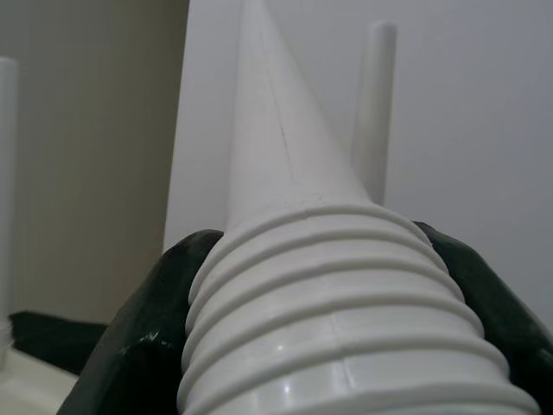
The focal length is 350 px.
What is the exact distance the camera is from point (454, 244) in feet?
0.244

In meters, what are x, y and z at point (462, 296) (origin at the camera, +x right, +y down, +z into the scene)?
(0.035, 0.017, 0.064)

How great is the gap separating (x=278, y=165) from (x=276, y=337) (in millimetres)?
34

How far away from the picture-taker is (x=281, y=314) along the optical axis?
54 mm

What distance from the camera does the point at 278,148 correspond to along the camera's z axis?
0.075 metres

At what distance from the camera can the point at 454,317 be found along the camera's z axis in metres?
0.061

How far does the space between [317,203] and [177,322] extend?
0.106ft

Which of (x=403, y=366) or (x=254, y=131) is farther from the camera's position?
(x=254, y=131)

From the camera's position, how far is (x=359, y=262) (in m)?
0.057

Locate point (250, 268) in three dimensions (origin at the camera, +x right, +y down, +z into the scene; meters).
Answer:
(-0.004, 0.011, 0.058)

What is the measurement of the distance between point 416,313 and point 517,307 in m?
0.023

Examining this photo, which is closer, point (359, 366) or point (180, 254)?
point (359, 366)

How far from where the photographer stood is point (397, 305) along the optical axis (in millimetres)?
57

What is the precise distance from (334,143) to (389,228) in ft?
0.089

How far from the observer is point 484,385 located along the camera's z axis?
0.053 meters

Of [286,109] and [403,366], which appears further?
[286,109]

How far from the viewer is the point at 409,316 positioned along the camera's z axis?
0.185 feet

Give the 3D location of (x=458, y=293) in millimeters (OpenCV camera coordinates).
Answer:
(33, 17, 64)

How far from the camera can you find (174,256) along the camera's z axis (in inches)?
2.82

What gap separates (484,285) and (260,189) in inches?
1.85
